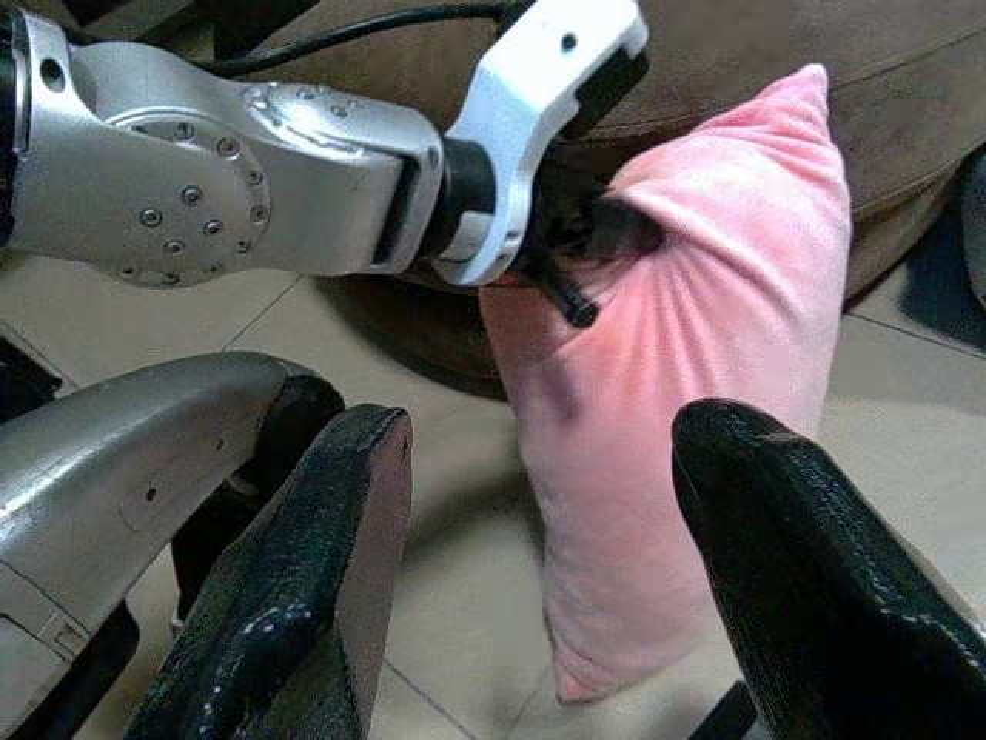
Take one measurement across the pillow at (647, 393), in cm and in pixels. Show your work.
Actual size ≈ 18.8 cm
Endpoints: (516, 419), (832, 357)
Apparent size = sqrt((832 - 516)^2 + (419 - 357)^2) = 322 px
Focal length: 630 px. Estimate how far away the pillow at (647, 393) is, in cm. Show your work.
Depth = focal length * actual size / apparent size = 630 * 18.8 / 322 = 36.8 cm
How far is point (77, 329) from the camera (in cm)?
89.9
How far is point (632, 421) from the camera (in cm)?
35.0
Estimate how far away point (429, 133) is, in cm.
21.7
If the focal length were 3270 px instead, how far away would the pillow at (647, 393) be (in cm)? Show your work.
Depth = focal length * actual size / apparent size = 3270 * 18.8 / 322 = 190.9 cm
